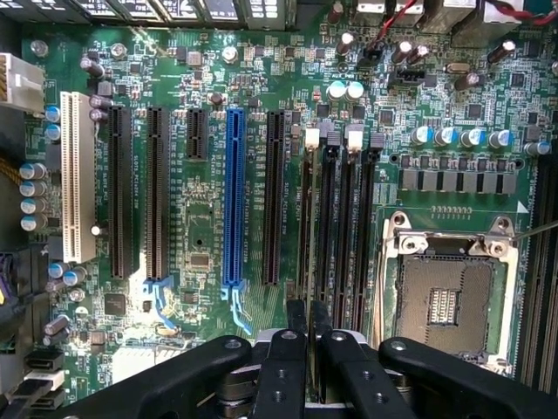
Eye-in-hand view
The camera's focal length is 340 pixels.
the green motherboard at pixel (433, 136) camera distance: 17.9 cm
